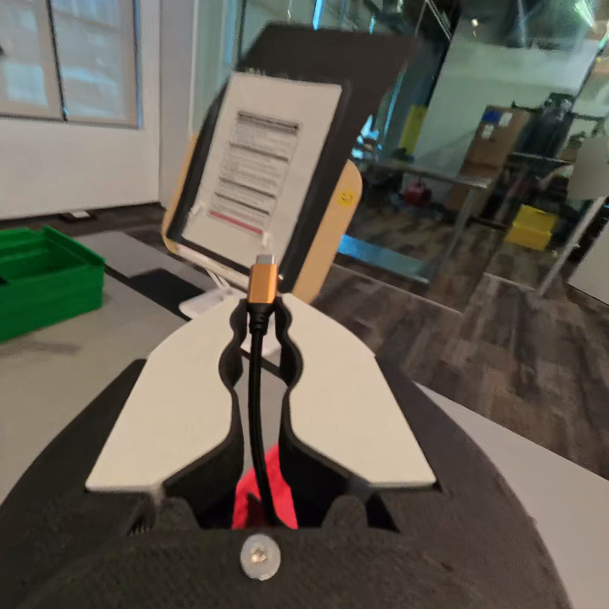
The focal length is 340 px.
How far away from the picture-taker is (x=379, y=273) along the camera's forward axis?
127.43 inches

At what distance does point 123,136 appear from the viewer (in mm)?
3056

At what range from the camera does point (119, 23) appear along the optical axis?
2753 mm

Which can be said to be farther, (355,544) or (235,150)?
(235,150)

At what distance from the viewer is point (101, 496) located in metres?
0.057

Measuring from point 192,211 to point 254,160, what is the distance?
5.70 inches

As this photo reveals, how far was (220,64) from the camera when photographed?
329.2 cm

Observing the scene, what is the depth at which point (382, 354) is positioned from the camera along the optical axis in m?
2.045

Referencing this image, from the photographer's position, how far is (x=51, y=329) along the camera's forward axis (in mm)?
537

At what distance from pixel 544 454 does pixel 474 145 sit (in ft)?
19.108

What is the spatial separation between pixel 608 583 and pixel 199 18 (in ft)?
13.508

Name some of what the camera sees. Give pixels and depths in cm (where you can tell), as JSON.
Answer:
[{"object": "plastic-covered sheet", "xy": [263, 171], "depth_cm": 54.8}, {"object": "usb-c cable", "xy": [257, 396]}]

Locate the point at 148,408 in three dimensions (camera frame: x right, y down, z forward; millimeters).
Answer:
(-37, 24, 75)

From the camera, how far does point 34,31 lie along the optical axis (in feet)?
7.495

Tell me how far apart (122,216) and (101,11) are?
156.3 centimetres

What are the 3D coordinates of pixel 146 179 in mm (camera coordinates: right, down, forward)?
(-1672, -1298, 3438)

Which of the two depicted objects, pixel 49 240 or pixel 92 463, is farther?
pixel 49 240

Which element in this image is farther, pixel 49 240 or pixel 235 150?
pixel 49 240
